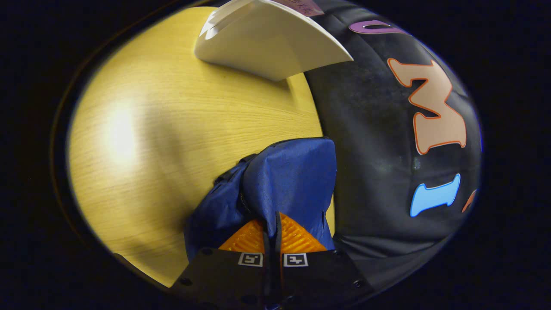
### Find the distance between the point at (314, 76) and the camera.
About 18.1 in

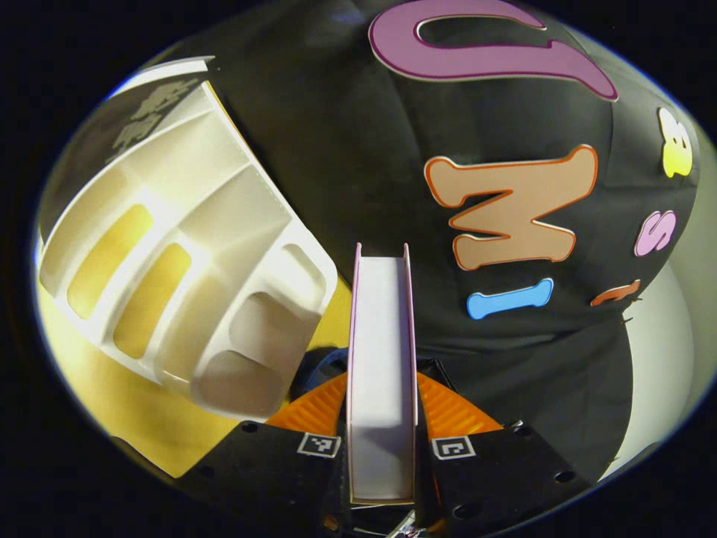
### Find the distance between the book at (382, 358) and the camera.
About 4.3 in

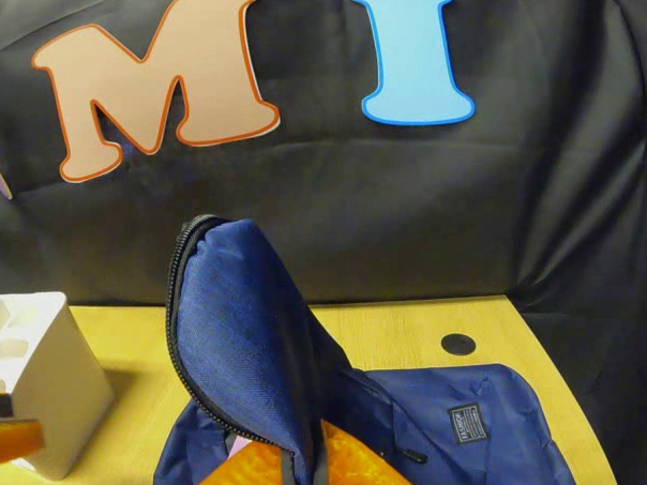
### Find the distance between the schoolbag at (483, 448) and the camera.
About 9.7 in

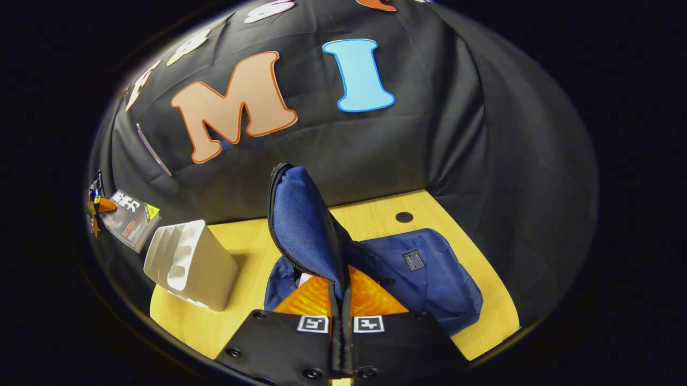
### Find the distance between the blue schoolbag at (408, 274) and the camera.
About 11.2 in

